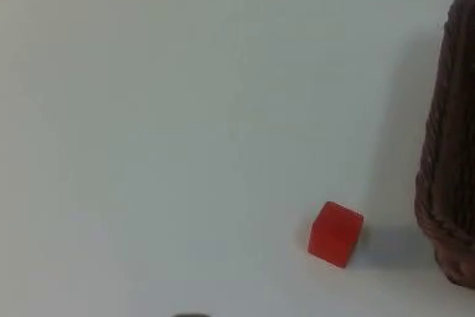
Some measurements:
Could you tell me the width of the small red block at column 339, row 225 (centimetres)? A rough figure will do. 3cm
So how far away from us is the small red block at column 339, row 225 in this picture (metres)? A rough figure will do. 0.51m
